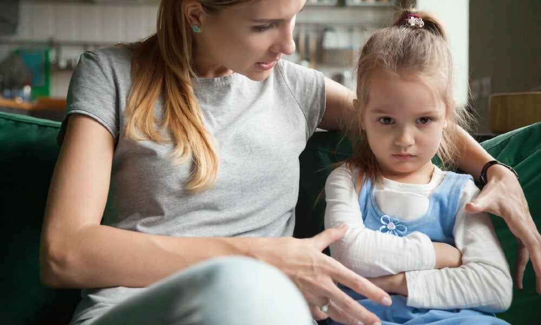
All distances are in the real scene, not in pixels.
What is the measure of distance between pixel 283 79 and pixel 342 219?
41cm

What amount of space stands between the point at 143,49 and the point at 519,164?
0.90 metres

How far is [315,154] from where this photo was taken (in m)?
1.28

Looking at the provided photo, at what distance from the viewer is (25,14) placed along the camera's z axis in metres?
4.85

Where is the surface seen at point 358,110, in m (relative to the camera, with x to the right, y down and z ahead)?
(0.20, -0.12, 1.05)

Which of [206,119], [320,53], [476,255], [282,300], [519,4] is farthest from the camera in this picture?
[320,53]

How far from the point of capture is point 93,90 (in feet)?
2.97

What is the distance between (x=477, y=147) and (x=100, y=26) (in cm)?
471

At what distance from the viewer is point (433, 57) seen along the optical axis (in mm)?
968

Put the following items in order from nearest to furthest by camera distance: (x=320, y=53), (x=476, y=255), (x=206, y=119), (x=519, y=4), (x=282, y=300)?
(x=282, y=300), (x=476, y=255), (x=206, y=119), (x=519, y=4), (x=320, y=53)

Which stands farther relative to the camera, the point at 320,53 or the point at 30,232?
the point at 320,53

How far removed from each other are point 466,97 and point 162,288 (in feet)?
9.95

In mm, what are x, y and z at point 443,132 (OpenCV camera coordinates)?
(412, -70, 1097)

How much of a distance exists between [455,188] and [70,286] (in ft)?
2.50

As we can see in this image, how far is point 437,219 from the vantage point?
931 mm

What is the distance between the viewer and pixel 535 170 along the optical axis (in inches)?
41.4

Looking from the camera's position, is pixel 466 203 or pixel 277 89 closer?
pixel 466 203

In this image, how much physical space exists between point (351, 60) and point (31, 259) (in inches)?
36.1

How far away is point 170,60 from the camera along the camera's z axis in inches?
39.6

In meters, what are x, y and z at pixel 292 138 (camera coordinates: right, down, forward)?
(0.05, -0.06, 1.11)

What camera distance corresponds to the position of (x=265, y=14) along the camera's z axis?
35.4 inches

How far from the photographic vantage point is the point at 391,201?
96cm

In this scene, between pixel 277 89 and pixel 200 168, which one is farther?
pixel 277 89
